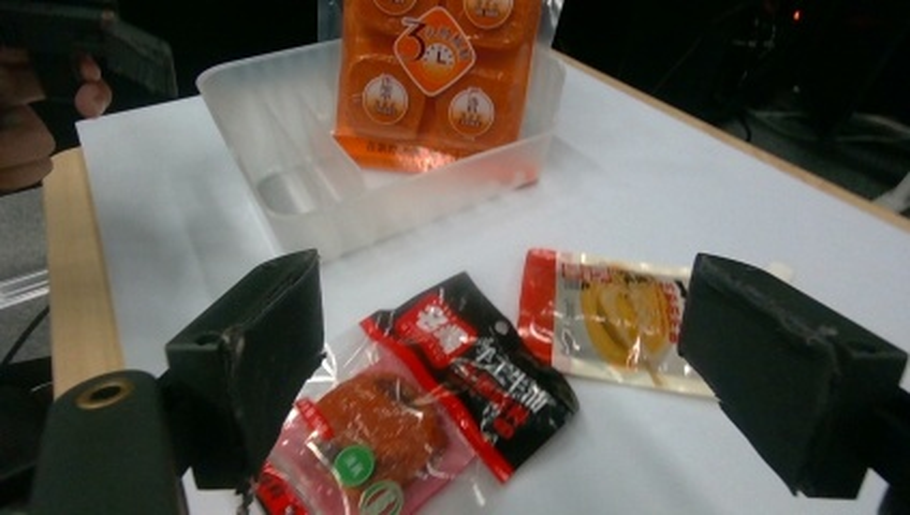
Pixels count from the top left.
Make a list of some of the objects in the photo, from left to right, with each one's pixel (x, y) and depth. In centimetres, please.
1. translucent plastic bin: [275, 112], 36.9 cm
2. red yellow snack packet: [374, 443], 20.7 cm
3. black red snack packet: [400, 406], 22.0 cm
4. orange snack package: [426, 84], 35.7 cm
5. red yellow snack packet: [580, 314], 26.4 cm

